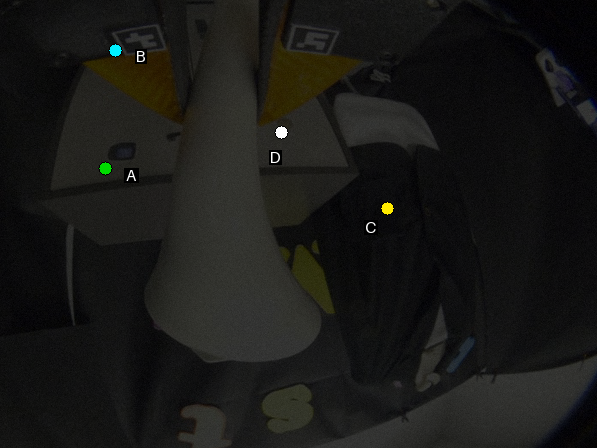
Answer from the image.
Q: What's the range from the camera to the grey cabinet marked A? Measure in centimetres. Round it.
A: 33 cm
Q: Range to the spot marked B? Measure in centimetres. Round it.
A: 5 cm
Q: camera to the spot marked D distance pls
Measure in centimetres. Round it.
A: 45 cm
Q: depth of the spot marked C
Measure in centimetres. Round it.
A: 58 cm
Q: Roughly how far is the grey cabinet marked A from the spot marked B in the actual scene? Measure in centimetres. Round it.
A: 36 cm
